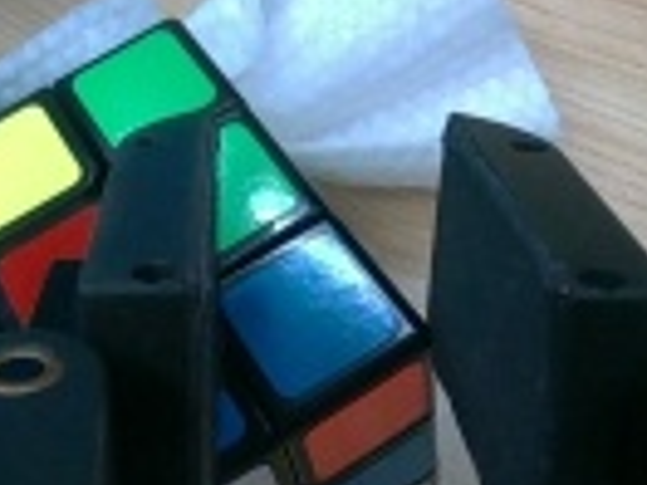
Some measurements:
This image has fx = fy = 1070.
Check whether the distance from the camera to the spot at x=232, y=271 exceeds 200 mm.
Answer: No.
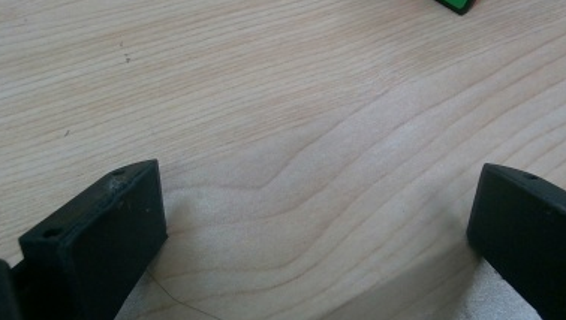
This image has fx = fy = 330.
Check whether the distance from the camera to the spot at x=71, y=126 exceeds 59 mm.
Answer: Yes.
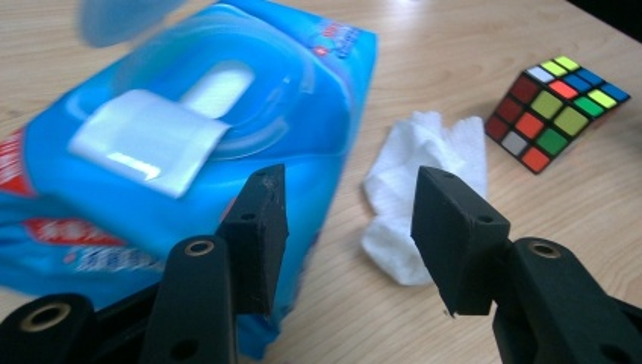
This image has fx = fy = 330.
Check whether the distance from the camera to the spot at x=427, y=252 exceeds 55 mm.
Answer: Yes.
